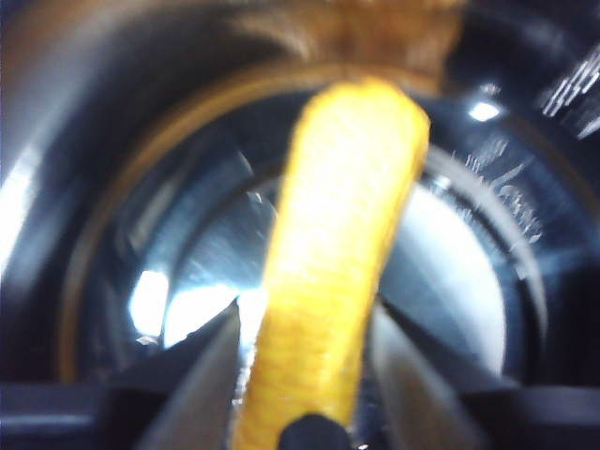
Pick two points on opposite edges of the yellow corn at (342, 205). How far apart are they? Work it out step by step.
Real span ≈ 10.0 cm
Edges: (281, 429), (377, 80)
Span in the image = sqrt((377 - 281)^2 + (429 - 80)^2) = 362 px
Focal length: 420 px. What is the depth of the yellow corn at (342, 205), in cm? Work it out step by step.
Depth = focal length * real span / span in the image = 420 * 10.0 / 362 = 11.6 cm
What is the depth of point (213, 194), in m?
0.167
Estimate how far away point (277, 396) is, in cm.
11.2
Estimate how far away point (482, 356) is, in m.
0.168
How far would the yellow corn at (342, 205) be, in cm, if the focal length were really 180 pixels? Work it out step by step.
Depth = focal length * real span / span in the image = 180 * 10.0 / 362 = 5.0 cm
